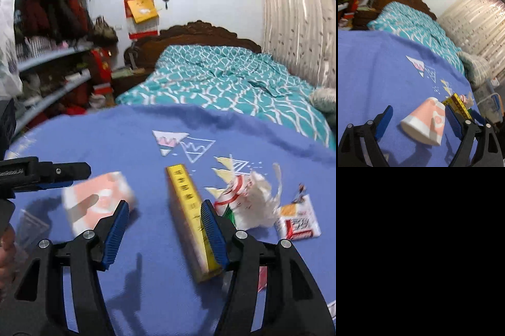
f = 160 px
The estimated distance from the teal cover at <229, 78> to the crumpled white wrapper at <247, 202> is 0.979 m.
As the crow flies, the point at <79, 261> to the long yellow box at <190, 217> is 0.099 m.
Measured from the camera, the point at <261, 205> is 0.145 m away.
In the depth comparison of the long yellow box at <190, 217> and the crumpled white wrapper at <247, 202>, the closer one is the long yellow box.
Between the point at <137, 248> and the point at <40, 110>, the one that lies farther from the camera is the point at <40, 110>.
The camera depth at the teal cover at <229, 78> is 0.853 m.
